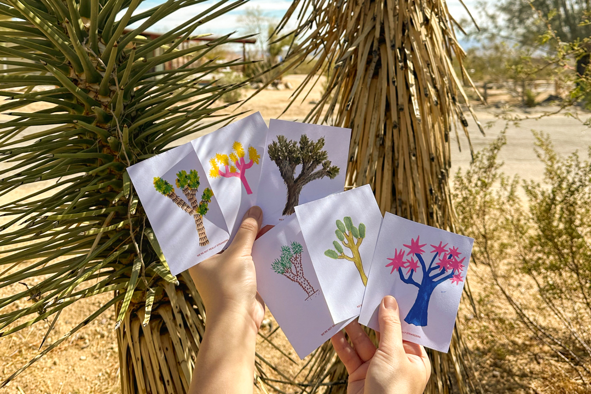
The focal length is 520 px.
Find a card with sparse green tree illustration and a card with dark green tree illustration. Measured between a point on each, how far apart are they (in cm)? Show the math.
Card with sparse green tree illustration: at (293, 287), depth ≈ 51.6 cm
Card with dark green tree illustration: at (300, 166), depth ≈ 52.7 cm
Offset in the image plane ≈ 12.1 cm
Depth offset = 52.7 - 51.6 = 1.1 cm
Total distance = √(offset in the image plane² + depth offset²) = √(12.1² + 1.1²) = 12.1 cm
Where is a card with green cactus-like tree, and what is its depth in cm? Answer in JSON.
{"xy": [341, 245], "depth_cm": 52.2}
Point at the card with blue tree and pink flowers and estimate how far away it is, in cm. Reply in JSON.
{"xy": [418, 279], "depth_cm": 52.6}
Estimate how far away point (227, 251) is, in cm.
48.7
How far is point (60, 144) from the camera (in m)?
0.481
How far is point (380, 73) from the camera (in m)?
0.666
